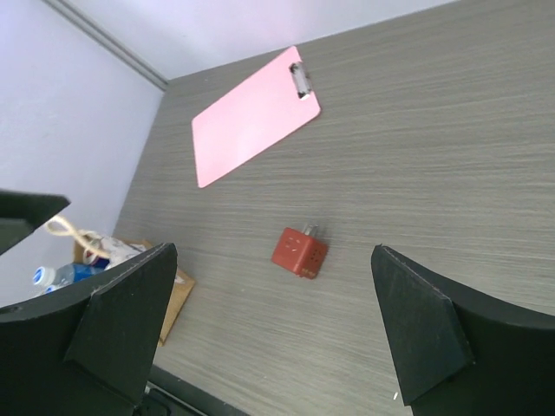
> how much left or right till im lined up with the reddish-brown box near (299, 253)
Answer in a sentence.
Compared with the fingertips, the reddish-brown box sits off to the side by 32 millimeters to the right.
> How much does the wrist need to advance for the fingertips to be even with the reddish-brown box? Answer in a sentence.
For the fingertips to be even with the reddish-brown box, the arm must advance 179 millimeters.
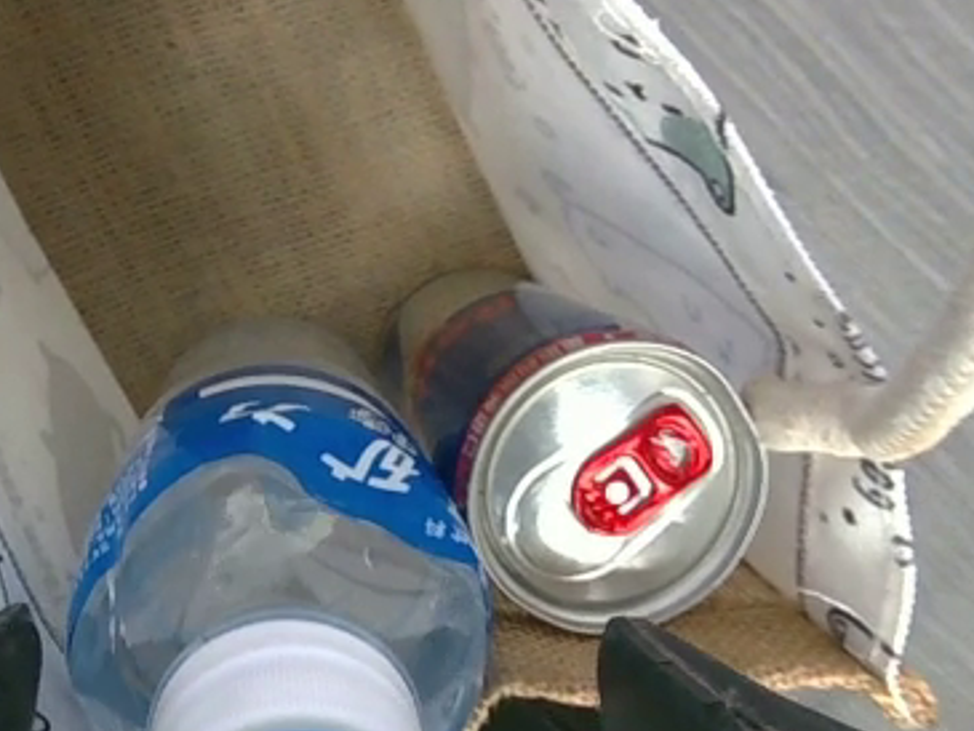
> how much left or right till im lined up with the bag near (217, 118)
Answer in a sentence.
Compared with the fingertips, the bag near (217, 118) sits off to the side by 31 millimeters to the left.
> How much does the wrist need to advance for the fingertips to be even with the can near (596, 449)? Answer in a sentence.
For the fingertips to be even with the can near (596, 449), the arm must advance 35 millimeters.
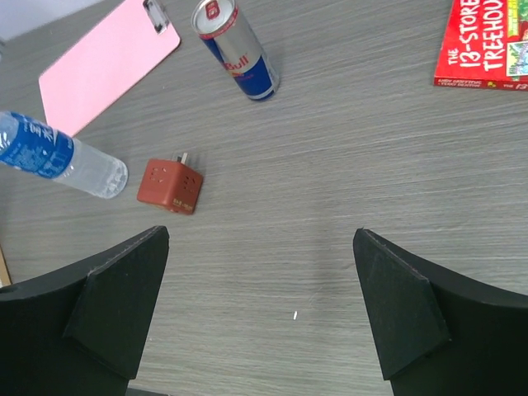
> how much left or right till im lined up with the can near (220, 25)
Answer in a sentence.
Compared with the fingertips, the can near (220, 25) sits off to the side by 43 millimeters to the left.
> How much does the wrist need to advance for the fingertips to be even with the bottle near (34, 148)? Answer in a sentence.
For the fingertips to be even with the bottle, the arm must advance 199 millimeters.
